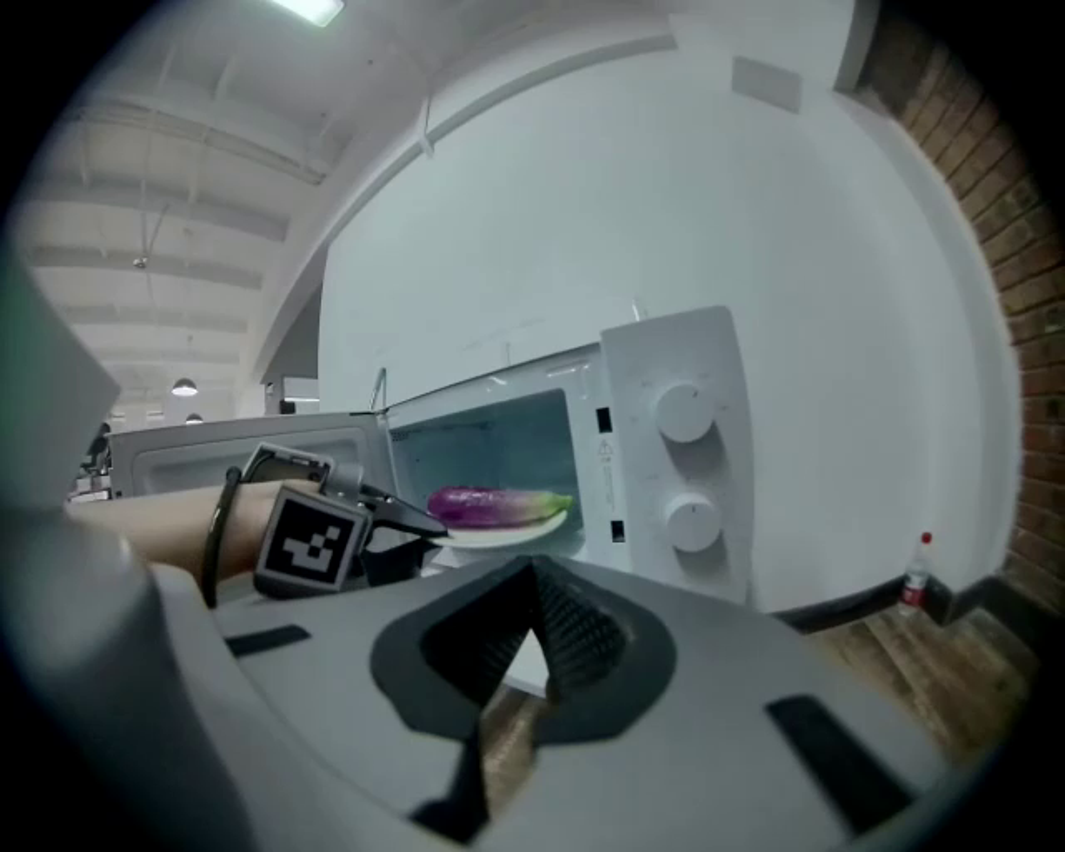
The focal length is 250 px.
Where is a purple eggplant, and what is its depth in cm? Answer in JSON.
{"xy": [460, 506], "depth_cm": 27.5}
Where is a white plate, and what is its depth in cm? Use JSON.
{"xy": [471, 539], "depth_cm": 24.3}
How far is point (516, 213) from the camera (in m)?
0.617
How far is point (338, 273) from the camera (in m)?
1.134
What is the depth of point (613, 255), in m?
0.510
